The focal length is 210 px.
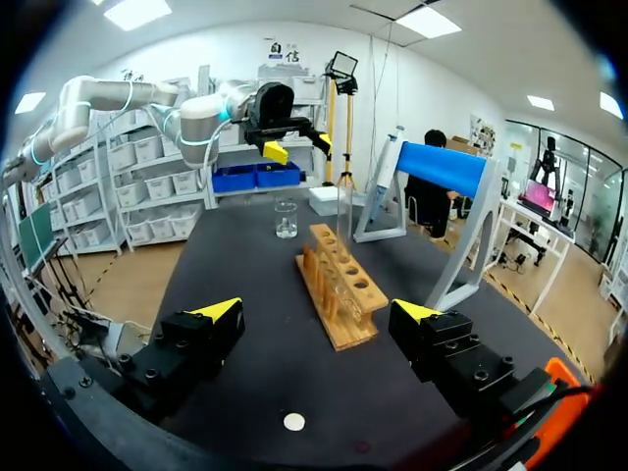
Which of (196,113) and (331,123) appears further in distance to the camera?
(331,123)

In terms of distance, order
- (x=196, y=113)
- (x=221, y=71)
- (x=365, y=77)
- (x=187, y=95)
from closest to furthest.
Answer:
(x=196, y=113) < (x=187, y=95) < (x=221, y=71) < (x=365, y=77)

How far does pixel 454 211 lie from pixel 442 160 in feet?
9.56

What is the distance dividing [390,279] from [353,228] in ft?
0.80

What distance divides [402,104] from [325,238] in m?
3.02

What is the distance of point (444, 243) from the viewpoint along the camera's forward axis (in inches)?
80.44

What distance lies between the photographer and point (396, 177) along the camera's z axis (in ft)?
1.62

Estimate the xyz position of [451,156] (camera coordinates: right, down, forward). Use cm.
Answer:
(22.7, -12.4, 28.3)

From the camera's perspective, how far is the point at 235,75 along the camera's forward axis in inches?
68.61

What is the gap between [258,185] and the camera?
1.88m

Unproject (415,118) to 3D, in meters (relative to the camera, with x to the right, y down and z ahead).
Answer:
(1.487, -1.706, 2.586)

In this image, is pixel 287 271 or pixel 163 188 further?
pixel 163 188

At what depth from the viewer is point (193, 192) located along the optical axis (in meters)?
1.79

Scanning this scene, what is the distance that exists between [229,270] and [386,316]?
13.17 inches

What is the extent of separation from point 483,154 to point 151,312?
5760mm

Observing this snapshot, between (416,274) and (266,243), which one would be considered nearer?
(416,274)

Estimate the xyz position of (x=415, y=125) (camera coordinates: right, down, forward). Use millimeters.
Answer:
(1487, -1601, 2629)

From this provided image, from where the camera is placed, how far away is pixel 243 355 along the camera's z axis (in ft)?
0.79

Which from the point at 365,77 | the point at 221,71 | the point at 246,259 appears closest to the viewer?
the point at 246,259

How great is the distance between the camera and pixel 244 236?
56.2 cm

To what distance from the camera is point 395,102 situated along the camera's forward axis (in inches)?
94.50

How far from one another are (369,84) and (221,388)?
3032 millimetres

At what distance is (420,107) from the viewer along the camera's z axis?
8.280 feet
